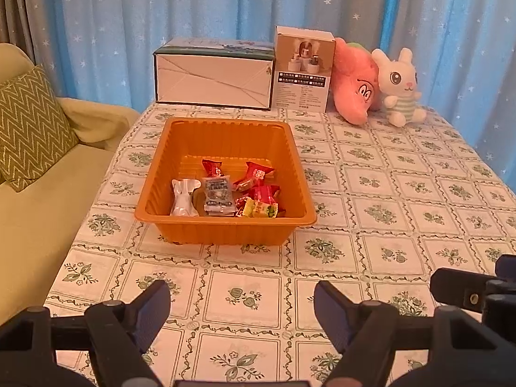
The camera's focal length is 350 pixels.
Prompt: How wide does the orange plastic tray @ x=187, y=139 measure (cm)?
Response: 21.5

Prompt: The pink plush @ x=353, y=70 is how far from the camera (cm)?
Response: 76.7

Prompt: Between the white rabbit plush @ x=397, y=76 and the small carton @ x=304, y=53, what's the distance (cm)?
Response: 22.9

